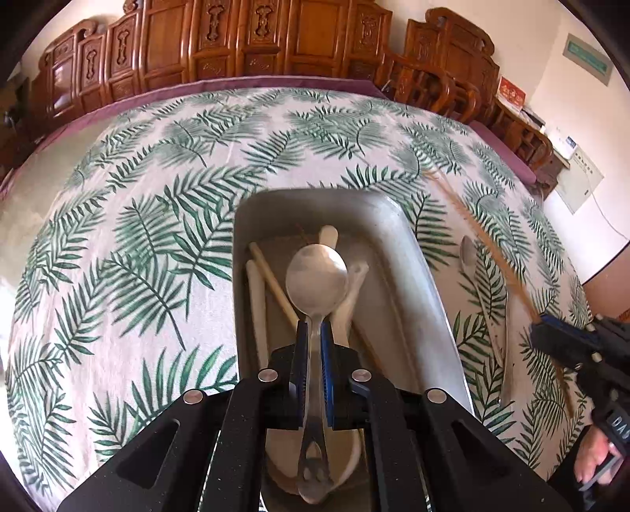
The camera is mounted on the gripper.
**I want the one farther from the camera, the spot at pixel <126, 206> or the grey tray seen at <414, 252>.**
The spot at pixel <126, 206> sits farther back.

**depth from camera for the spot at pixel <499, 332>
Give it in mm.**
The camera is 191 millimeters from the spot at pixel <499, 332>.

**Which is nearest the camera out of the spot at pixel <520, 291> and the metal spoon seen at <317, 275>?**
The closer one is the metal spoon seen at <317, 275>.

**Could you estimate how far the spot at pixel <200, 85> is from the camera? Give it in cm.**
It's 69.8 centimeters away.

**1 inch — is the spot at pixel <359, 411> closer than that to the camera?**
no

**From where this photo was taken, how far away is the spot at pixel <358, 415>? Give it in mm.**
66 millimeters from the camera.

